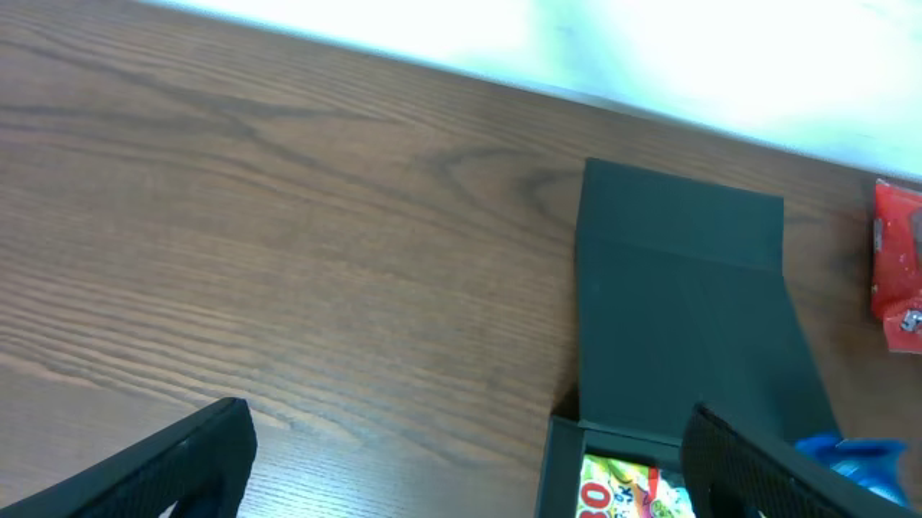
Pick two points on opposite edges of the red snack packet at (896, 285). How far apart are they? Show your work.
Real size ≈ 15.4 cm
Edges: (896, 187), (896, 350)
Apparent size = 350 - 187 = 163 px
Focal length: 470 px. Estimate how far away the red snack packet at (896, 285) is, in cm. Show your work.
Depth = focal length × real size / apparent size = 470 × 15.4 / 163 = 44.4 cm
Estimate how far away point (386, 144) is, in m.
0.442
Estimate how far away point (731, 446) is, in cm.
7.7
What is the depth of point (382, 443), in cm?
38.3
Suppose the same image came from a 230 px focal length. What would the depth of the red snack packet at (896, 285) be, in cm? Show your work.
Depth = focal length × real size / apparent size = 230 × 15.4 / 163 = 21.7 cm
